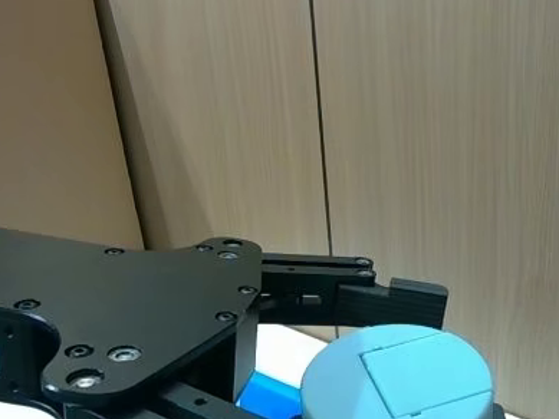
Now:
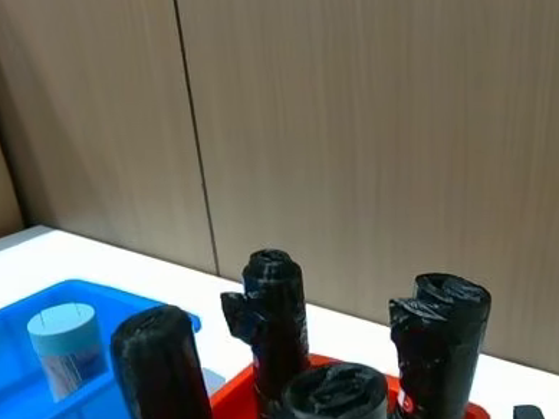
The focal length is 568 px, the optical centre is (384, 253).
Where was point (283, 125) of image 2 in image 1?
[419, 210]
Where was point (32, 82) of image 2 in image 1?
[168, 151]
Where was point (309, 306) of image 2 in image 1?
hidden
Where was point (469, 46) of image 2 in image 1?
out of view
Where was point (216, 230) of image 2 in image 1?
hidden
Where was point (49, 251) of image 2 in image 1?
hidden
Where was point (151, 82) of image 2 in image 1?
[285, 159]
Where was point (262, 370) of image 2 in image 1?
out of view
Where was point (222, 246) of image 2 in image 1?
hidden
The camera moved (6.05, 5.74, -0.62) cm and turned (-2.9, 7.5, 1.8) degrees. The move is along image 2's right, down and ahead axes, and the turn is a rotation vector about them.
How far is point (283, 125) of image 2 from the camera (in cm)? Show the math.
In image 1: (419, 210)
Lens distortion: small
Without the rotation = (419, 210) rotated by (2.9, -7.5, -1.8) degrees = (343, 181)
Disparity in x = 343 - 283 = 60 px
Pixels from centre = 343 - 384 = -41 px
Depth = (focal length * move right - pixels from centre * move ahead) / disparity = (568 * 6.05 - (-41) * (-0.62)) / 60 = (3436.4 - 25.42) / 60 = 3410.98 / 60 = 56.8 cm
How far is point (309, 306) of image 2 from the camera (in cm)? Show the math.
In image 1: hidden, so can't triangulate
Depth by eye ~ 64.5 cm
